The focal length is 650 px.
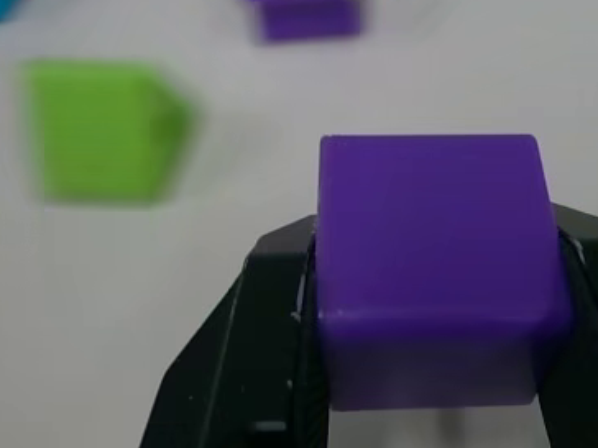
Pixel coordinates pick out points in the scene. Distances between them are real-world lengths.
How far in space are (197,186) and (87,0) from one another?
0.103m

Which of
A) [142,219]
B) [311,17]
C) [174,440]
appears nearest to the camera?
[174,440]

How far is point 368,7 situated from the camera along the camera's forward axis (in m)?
0.185

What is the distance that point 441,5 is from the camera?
0.181 metres

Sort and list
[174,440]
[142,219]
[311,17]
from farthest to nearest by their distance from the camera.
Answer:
[311,17] → [142,219] → [174,440]

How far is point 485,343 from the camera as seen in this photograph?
0.232 ft

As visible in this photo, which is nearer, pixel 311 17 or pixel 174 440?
pixel 174 440

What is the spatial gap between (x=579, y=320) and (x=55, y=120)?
11.6 centimetres

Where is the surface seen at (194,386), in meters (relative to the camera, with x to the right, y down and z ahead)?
(-0.010, 0.016, 0.064)

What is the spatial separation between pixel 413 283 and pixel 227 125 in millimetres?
97

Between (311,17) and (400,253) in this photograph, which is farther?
(311,17)

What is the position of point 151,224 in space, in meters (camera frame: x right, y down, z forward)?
(-0.031, 0.000, 0.141)

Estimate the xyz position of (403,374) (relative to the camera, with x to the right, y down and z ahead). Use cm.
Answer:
(1.3, 1.8, 7.9)

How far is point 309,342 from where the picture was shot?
0.067m

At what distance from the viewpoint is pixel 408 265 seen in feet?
0.240

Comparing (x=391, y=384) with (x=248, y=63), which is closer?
(x=391, y=384)

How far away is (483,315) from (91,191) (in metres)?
0.105

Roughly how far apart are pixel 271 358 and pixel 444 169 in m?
0.033

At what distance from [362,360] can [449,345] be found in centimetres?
1.1

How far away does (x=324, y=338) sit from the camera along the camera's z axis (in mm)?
73

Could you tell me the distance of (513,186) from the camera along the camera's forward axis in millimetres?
78

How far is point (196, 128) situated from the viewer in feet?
0.523

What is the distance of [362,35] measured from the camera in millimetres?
176
